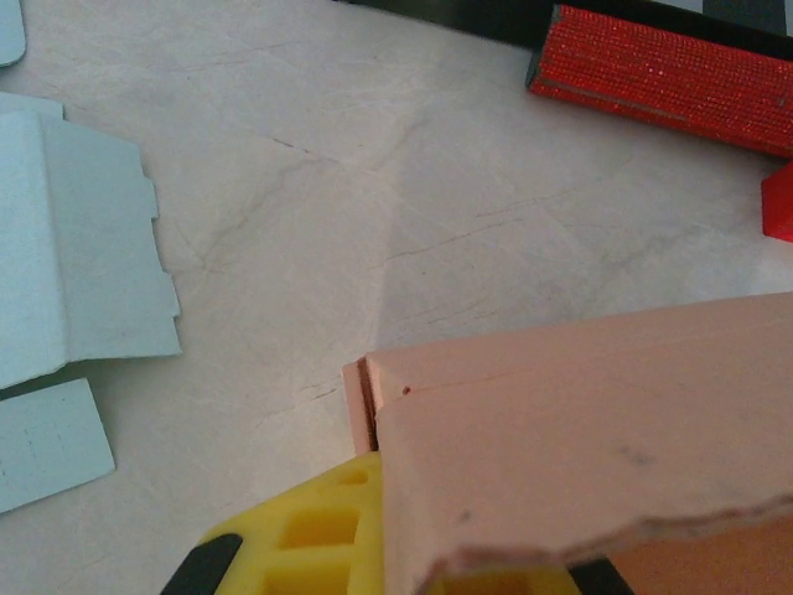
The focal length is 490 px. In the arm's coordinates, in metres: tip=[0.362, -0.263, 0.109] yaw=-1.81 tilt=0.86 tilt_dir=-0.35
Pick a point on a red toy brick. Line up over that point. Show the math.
Red toy brick: pixel (777, 189)
Going straight down, the gripper lands at: (361, 494)
Offset right in the image ≈ 0.193 m
Offset up in the image ≈ 0.132 m
Image right, in the arm's axes = (cos(yaw), sin(yaw)) = (cos(-1.81), sin(-1.81)) = (-0.237, -0.972)
Image up, in the arm's axes = (-sin(yaw), cos(yaw)) = (0.972, -0.237)
Move = offset right × image right + offset up × image up = 0.193 × (-0.237, -0.972) + 0.132 × (0.972, -0.237) = (0.083, -0.219) m
New position = tip + move = (0.362, -0.263) + (0.083, -0.219) = (0.445, -0.482) m
Distance to move = √(0.083² + (-0.219)²) = 0.234 m
Lined up before the move (within 0.02 m)? 0.234 ≥ 0.02, so no
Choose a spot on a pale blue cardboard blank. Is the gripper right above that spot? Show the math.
Pale blue cardboard blank: pixel (53, 443)
Going straight down, the gripper lands at: (361, 494)
Offset right in the image ≈ -0.104 m
Offset up in the image ≈ 0.016 m
Image right, in the arm's axes = (cos(yaw), sin(yaw)) = (cos(-1.81), sin(-1.81)) = (-0.237, -0.972)
Image up, in the arm's axes = (-sin(yaw), cos(yaw)) = (0.972, -0.237)
Move = offset right × image right + offset up × image up = -0.104 × (-0.237, -0.972) + 0.016 × (0.972, -0.237) = (0.040, 0.097) m
New position = tip + move = (0.362, -0.263) + (0.040, 0.097) = (0.402, -0.166) m
Distance to move = √(0.040² + 0.097²) = 0.105 m
Lined up (within 0.02 m)? 0.105 ≥ 0.02, so no
